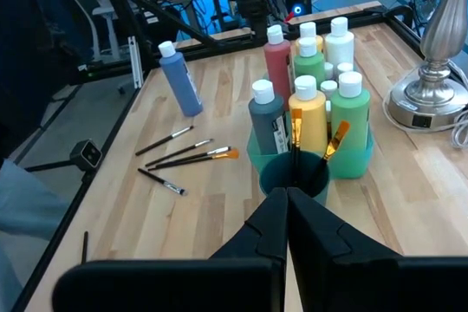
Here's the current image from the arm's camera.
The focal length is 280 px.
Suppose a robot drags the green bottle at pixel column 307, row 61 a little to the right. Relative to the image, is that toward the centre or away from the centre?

away from the centre

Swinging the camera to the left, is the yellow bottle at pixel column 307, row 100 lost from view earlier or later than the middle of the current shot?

earlier

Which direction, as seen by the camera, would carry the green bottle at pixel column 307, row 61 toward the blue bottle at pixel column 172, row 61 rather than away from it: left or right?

left

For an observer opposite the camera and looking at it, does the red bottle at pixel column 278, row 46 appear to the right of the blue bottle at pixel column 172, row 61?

no

